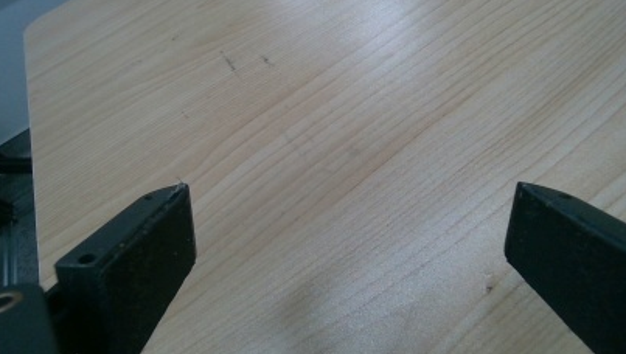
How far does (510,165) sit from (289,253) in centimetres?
9.9

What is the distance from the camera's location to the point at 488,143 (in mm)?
147

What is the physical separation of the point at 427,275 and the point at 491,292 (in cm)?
2.1

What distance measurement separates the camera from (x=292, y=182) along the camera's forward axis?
0.533 ft

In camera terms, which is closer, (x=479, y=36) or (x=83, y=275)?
(x=83, y=275)

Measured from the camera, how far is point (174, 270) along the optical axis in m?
0.086

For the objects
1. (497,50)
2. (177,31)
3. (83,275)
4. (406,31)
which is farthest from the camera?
(177,31)

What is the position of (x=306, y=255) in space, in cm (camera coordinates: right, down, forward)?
(-0.3, 3.3, 14.1)

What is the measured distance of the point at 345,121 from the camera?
175mm

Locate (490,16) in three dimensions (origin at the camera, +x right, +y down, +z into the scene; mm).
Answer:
(100, -91, 190)

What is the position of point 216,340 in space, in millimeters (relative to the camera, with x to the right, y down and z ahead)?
(-38, 65, 132)

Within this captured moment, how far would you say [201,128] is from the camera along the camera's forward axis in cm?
20.1

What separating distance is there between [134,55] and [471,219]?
27.4cm

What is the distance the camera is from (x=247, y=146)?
0.599 feet

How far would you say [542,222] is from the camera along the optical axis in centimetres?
6.9

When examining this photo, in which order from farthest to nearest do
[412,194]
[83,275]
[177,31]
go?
[177,31] → [412,194] → [83,275]

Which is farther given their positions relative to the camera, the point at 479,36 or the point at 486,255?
the point at 479,36

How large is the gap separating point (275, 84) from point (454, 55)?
0.102m

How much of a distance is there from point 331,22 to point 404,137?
0.111 metres

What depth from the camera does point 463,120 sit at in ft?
0.515

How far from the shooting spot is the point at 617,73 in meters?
0.150

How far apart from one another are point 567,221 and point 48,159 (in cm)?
27.8

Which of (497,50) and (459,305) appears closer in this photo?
(459,305)
